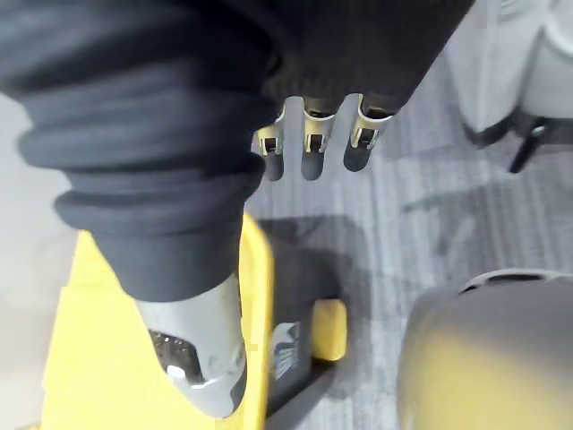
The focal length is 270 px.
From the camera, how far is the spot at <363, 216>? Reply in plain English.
The spot at <363, 216> sits about 64.9 centimetres away.
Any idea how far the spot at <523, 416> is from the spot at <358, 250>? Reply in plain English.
Approximately 55.5 centimetres.
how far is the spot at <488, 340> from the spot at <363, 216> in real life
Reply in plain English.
I'd say 54.5 centimetres.
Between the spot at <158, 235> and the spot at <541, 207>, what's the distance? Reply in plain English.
Close to 68.0 centimetres.
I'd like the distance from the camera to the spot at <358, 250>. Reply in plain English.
Looks like 63.7 centimetres.
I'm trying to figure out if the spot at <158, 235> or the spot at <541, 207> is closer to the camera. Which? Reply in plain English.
It looks like the spot at <158, 235> is nearer.
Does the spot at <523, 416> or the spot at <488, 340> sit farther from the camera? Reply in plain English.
Looks like the spot at <488, 340>.
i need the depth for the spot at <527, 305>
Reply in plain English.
I'd estimate 12.2 centimetres.
